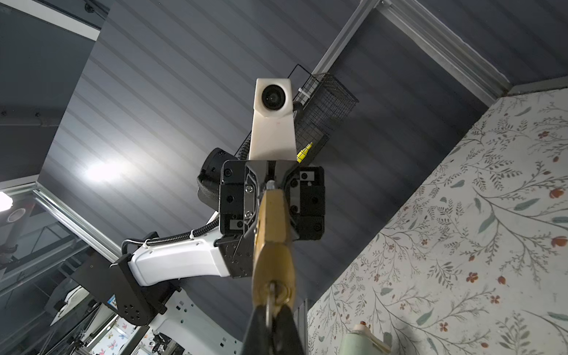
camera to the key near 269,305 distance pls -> Its depth is about 84mm.
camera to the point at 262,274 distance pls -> Its depth is about 91mm.
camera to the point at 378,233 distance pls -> Its depth is about 661mm.
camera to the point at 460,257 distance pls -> Its depth is about 408mm.
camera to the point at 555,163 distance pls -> Its depth is about 374mm.
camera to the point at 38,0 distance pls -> Its depth is about 1418mm.
